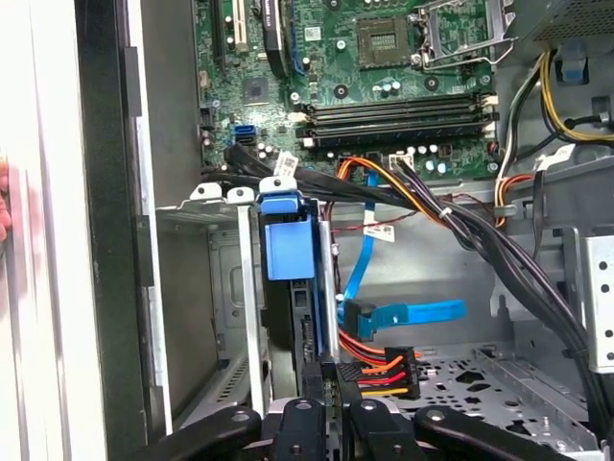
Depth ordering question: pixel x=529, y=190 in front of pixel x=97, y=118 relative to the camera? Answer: no
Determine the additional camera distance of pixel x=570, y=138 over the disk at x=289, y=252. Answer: 10.0 centimeters
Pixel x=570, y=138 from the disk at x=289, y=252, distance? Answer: 23.8 centimeters
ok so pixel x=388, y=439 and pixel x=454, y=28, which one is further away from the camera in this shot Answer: pixel x=454, y=28
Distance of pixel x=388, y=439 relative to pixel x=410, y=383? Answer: 9.4 centimeters
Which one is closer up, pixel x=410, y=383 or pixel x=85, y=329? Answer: pixel x=410, y=383
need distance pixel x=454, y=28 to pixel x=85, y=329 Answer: 41.4 centimeters
